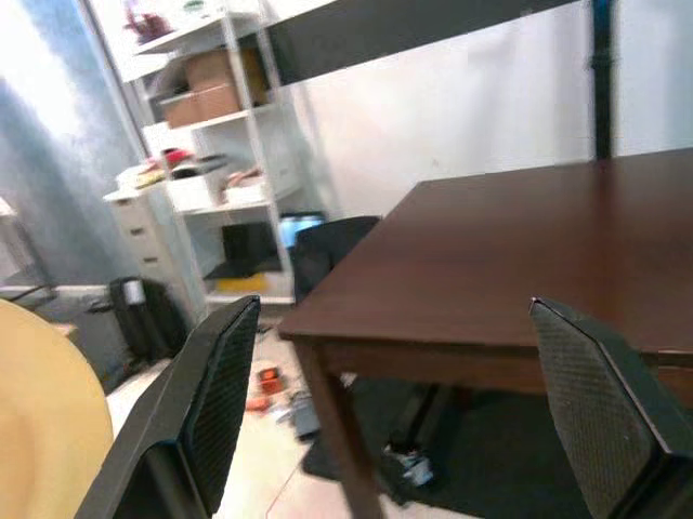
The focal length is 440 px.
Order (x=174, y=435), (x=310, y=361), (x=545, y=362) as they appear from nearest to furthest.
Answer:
(x=174, y=435), (x=545, y=362), (x=310, y=361)

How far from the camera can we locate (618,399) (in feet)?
0.242

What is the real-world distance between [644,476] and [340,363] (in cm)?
52.9

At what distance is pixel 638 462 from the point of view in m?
0.068

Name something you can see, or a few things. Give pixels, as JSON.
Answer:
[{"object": "white wall", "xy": [456, 118]}]

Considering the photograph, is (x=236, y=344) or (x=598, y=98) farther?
(x=598, y=98)

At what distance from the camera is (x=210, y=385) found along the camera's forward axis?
7.6 cm

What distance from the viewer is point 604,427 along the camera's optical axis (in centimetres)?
7.8

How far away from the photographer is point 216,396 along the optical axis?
77mm

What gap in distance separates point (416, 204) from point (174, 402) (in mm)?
927

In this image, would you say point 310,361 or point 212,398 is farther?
point 310,361

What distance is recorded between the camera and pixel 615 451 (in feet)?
0.244

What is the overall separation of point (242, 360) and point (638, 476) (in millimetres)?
74

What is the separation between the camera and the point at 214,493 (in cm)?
7.9

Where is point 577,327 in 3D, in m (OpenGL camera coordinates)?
(0.047, -0.015, -0.089)

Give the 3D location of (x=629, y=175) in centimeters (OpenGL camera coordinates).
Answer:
(57.3, 15.5, -88.5)

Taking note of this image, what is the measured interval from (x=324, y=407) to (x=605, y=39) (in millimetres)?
991

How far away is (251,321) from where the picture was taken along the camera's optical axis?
0.104 meters
